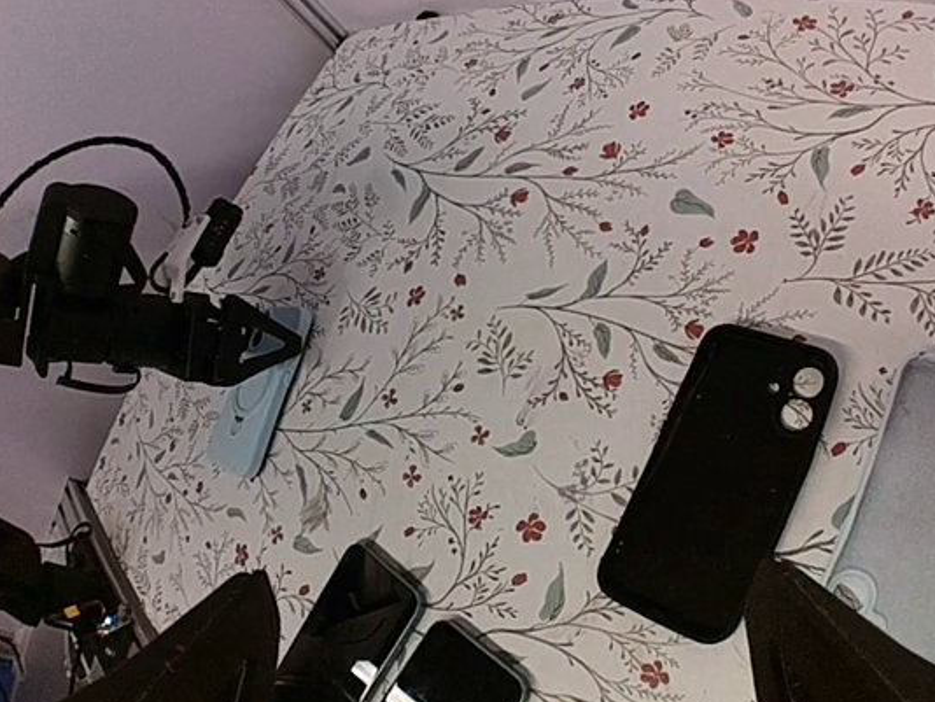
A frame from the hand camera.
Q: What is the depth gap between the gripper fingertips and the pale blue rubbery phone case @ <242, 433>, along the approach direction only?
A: 0.316 m
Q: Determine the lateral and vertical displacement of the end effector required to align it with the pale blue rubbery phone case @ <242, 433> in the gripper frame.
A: Left: 0.222 m, down: 0.211 m
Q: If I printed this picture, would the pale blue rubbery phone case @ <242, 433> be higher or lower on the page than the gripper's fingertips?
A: Higher
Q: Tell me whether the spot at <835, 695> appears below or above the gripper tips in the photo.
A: Below
